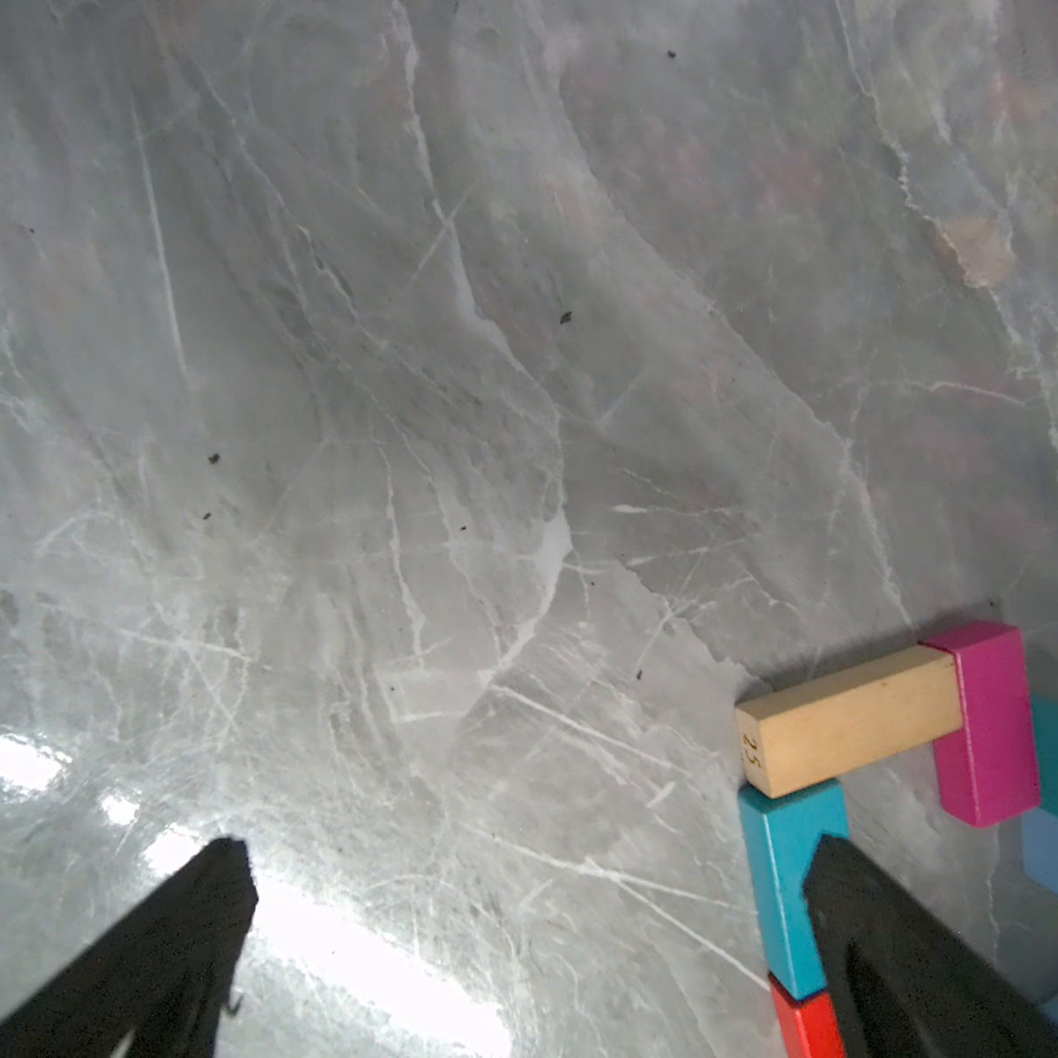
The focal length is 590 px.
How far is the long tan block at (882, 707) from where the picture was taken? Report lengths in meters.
Its depth is about 0.192m.

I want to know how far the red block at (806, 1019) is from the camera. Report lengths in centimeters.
Its depth is about 19.1cm.

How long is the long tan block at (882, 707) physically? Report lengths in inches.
Somewhere around 3.1in.

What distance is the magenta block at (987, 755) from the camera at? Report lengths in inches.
Somewhere near 8.0in.

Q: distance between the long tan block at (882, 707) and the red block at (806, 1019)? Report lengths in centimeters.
About 9.8cm.

